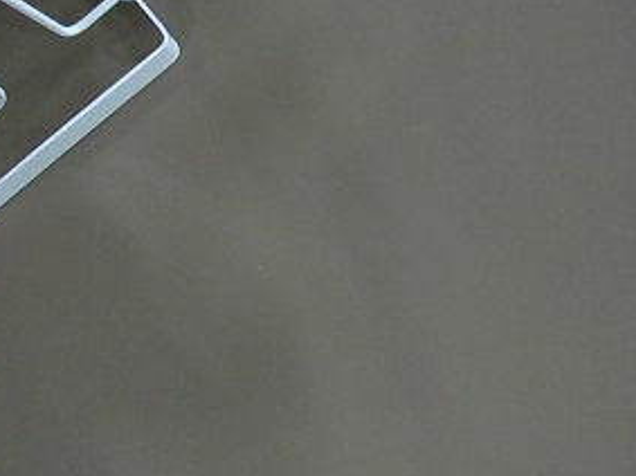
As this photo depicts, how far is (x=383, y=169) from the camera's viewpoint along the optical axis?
0.376m

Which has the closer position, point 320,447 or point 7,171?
point 320,447

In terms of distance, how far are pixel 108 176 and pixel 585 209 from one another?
0.571ft

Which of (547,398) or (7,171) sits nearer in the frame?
(547,398)

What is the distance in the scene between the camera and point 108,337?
1.266 feet

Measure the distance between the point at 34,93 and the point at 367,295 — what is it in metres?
0.146

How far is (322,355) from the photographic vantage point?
1.219 ft

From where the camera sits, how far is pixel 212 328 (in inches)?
14.95

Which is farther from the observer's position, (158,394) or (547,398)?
(158,394)

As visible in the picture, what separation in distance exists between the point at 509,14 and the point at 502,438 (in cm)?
15.2

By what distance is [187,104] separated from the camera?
39.1 cm

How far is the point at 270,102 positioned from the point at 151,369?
0.106m

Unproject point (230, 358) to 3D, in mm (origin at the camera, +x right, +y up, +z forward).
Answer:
(-31, -43, 377)

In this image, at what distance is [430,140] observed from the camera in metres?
0.374

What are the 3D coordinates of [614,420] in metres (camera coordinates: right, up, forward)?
(0.101, -0.063, 0.351)

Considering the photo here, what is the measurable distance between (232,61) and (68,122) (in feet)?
0.206

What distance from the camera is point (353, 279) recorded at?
373 millimetres

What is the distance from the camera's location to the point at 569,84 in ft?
1.206

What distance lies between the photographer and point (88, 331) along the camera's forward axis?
1.271ft

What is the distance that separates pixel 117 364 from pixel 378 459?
10.0cm

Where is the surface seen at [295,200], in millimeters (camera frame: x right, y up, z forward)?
(-8, 13, 380)
